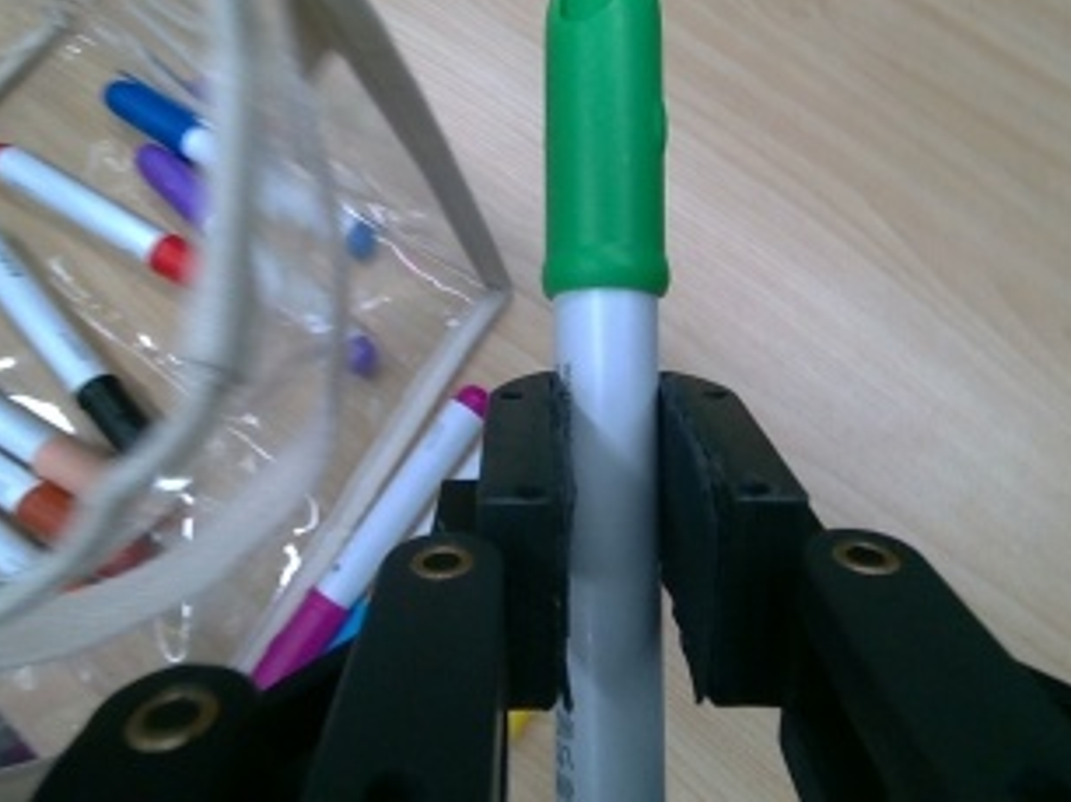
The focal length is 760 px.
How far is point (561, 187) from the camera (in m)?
0.111
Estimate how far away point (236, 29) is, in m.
0.097
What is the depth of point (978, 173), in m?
0.315
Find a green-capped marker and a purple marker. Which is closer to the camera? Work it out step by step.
Green-capped marker: pixel (607, 110), depth: about 10.7 cm
Purple marker: pixel (313, 625), depth: about 25.3 cm
Compare the depths: 10.7 < 25.3
Closer: green-capped marker
